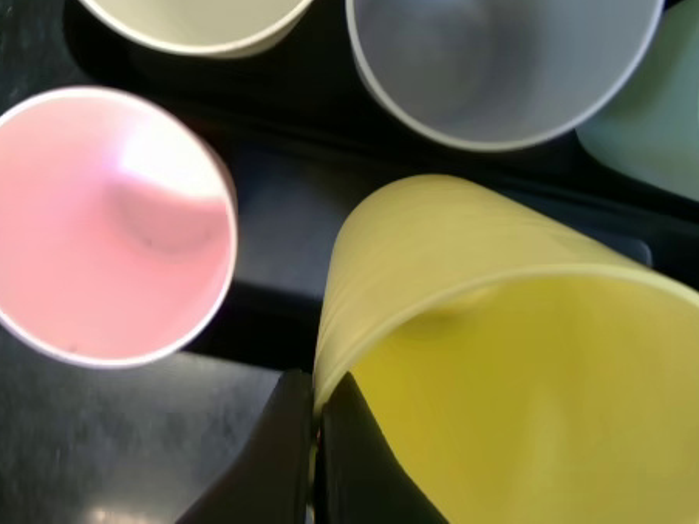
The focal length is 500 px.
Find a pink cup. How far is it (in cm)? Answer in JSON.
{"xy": [99, 224], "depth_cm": 20.1}
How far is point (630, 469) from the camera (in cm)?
10.2
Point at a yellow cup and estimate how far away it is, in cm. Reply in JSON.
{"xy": [559, 376], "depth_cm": 12.6}
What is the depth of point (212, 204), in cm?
21.6
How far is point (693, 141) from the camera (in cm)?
14.0
